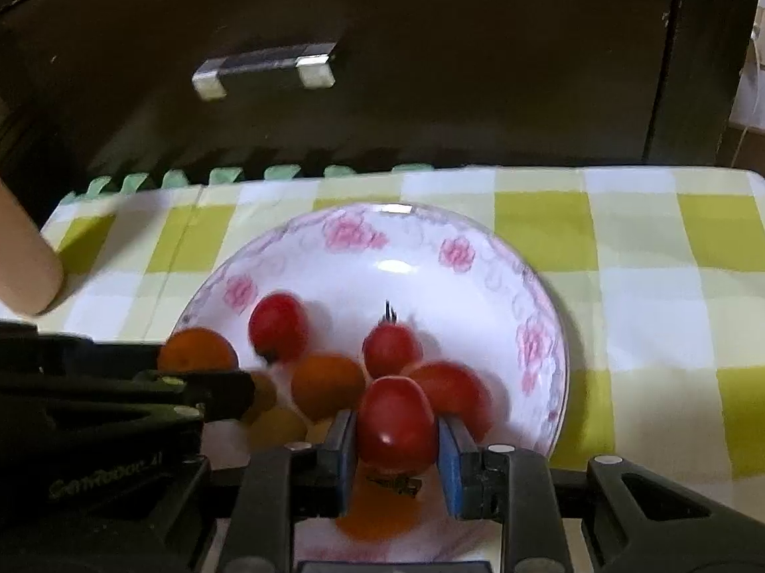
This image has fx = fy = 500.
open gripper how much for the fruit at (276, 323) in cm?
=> A grasp on the fruit at (276, 323) requires a jaw opening of about 2.9 centimeters.
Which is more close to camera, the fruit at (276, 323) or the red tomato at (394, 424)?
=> Depth-wise, of the fruit at (276, 323) and the red tomato at (394, 424), the nearer is the red tomato.
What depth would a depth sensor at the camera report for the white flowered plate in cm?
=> The camera is separated from the white flowered plate by 22.9 centimeters.
